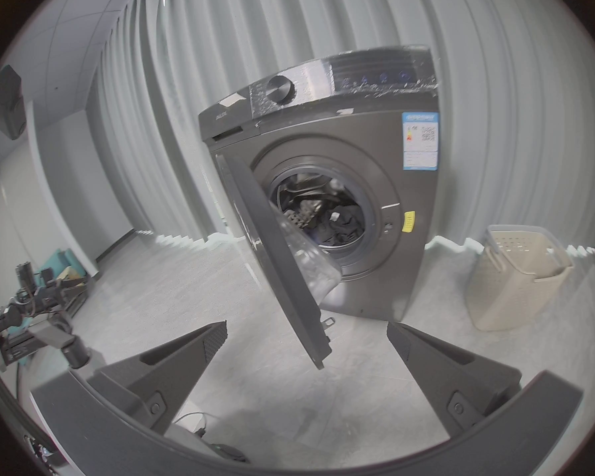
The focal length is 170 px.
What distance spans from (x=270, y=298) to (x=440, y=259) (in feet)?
3.175

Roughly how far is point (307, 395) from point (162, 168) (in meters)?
1.671

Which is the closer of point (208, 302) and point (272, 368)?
point (272, 368)

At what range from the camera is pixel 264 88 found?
0.299m

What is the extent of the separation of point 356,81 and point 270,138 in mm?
221

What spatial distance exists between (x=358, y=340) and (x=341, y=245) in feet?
1.271

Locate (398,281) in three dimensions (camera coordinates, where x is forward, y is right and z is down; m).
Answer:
(0.463, 0.305, 0.132)

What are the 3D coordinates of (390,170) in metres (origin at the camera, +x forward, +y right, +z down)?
(0.308, 0.187, -0.137)

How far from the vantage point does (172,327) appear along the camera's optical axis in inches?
32.19

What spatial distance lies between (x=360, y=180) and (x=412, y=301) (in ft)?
2.072

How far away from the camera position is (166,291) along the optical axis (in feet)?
3.595

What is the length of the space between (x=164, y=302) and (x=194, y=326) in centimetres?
41.9

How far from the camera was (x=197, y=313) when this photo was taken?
0.880 m

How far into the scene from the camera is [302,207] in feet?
2.687

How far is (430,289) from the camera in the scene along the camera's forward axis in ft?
2.186

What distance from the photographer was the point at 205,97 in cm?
80.4

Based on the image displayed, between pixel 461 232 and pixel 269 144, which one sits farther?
pixel 461 232

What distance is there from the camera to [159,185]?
3.950 feet

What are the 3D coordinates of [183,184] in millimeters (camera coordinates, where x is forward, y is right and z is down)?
(1195, -906, -426)

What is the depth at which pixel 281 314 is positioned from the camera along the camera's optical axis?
2.569 ft

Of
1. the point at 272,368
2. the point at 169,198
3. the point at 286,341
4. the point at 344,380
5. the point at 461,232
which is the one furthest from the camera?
the point at 169,198

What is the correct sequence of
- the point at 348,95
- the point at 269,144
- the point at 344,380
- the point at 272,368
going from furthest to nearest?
the point at 272,368 > the point at 344,380 > the point at 269,144 > the point at 348,95

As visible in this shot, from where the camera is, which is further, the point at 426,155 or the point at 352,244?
the point at 352,244
